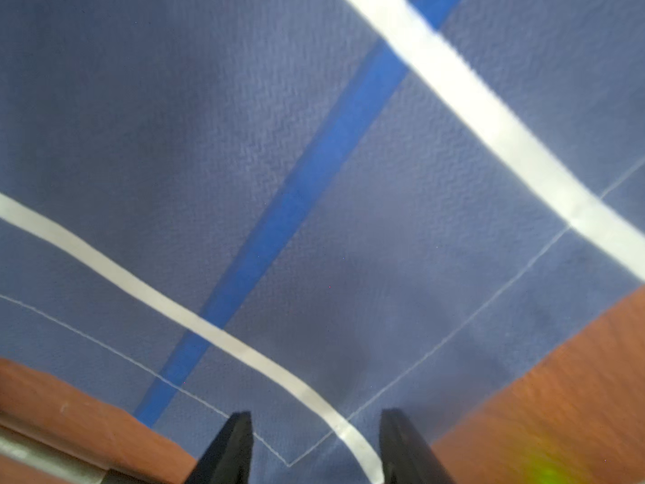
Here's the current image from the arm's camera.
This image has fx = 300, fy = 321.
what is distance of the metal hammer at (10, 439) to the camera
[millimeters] 153 mm, roughly.
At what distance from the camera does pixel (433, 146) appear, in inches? Pixel (433, 146) sits about 3.1 in away.
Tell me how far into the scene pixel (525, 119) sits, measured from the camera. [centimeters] Estimated at 7.3 cm.
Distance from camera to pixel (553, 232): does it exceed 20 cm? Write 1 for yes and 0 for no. 0
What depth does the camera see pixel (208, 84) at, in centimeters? Roughly 8.0 cm.
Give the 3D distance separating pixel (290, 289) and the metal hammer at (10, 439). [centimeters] They're about 17.6 cm apart.
